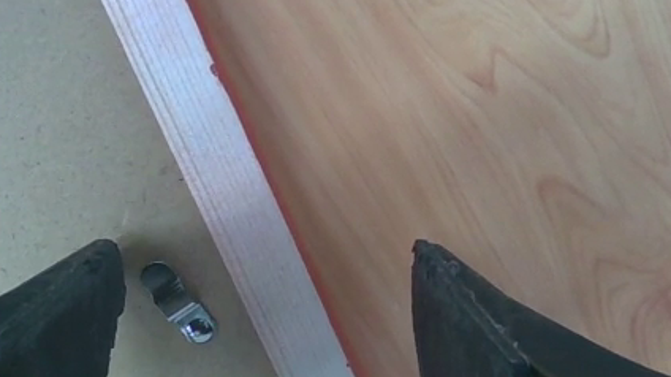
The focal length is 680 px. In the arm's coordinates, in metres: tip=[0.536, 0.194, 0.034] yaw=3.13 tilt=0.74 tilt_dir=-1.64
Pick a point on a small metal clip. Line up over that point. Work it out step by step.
Small metal clip: pixel (187, 314)
Going straight down, the gripper lands at: (258, 261)
Error right in the image ≈ -0.016 m
Error up in the image ≈ -0.013 m
Image right, in the arm's axes = (cos(yaw), sin(yaw)) = (cos(3.13), sin(3.13)) = (-1.000, 0.012)
Image up, in the arm's axes = (-sin(yaw), cos(yaw)) = (-0.012, -1.000)
Move = error right × image right + error up × image up = -0.016 × (-1.000, 0.012) + (-0.013) × (-0.012, -1.000) = (0.016, 0.013) m
Goal = tip + move = (0.536, 0.194) + (0.016, 0.013) = (0.552, 0.207) m
Length of the move = √(0.016² + 0.013²) = 0.021 m
Lined up to begin with (within 0.02 m)? 0.021 ≥ 0.02, so no
